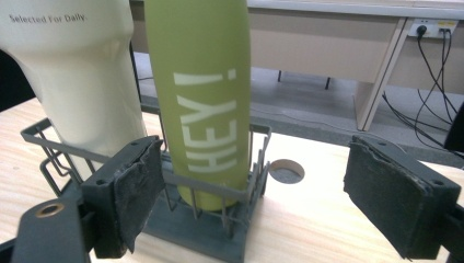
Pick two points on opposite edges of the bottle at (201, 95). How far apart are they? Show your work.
Actual size ≈ 6.5 cm
Endpoints: (157, 95), (250, 95)
Apparent size = 250 - 157 = 93 px
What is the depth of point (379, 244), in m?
0.24
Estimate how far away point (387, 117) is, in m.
1.67
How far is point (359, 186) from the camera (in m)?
0.09
